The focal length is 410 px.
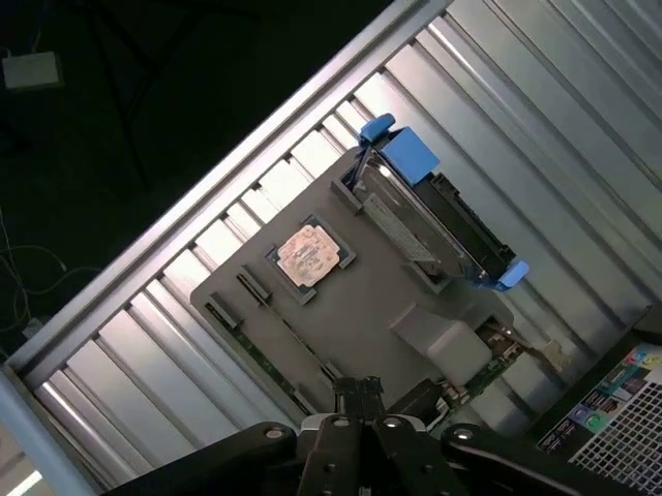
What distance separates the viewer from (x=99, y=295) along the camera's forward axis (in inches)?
14.47

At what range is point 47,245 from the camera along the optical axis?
1.202 metres

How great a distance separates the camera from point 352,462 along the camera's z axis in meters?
0.085

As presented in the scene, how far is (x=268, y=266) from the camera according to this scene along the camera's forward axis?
1.159 ft

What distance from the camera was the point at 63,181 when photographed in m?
1.203

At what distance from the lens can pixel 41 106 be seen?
1213mm

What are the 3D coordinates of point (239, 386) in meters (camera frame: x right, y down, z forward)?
(-0.082, 0.121, 0.368)

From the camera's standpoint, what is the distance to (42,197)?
120.5 cm

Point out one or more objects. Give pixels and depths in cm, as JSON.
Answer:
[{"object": "green stick", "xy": [261, 355], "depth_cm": 35.4}]

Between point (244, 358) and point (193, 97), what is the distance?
41.41 inches

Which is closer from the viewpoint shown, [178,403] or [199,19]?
[178,403]

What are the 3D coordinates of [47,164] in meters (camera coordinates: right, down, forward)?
(-0.847, -0.265, 1.206)

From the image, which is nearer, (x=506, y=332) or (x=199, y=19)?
(x=506, y=332)

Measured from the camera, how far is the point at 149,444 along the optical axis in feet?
1.198

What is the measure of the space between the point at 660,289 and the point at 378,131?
0.344 metres

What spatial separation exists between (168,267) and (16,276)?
3.728 ft

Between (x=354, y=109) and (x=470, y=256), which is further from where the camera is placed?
(x=354, y=109)

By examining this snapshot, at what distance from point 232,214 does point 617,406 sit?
36.0 cm
